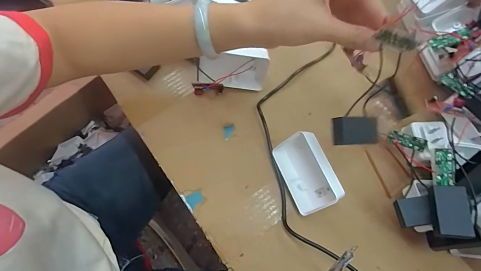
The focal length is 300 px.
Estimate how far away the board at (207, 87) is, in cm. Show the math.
Endpoints: (193, 89), (223, 89)
Real size: about 4.1 cm
Size in the image = 223 - 193 = 30 px
Distance from the camera = focal length * real size / size in the image = 300 * 4.1 / 30 = 41.0 cm
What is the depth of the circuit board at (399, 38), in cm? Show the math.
Endpoints: (375, 34), (417, 46)
Real size: about 3.8 cm
Size in the image = sqrt((417 - 375)^2 + (46 - 34)^2) = 44 px
Distance from the camera = focal length * real size / size in the image = 300 * 3.8 / 44 = 25.9 cm
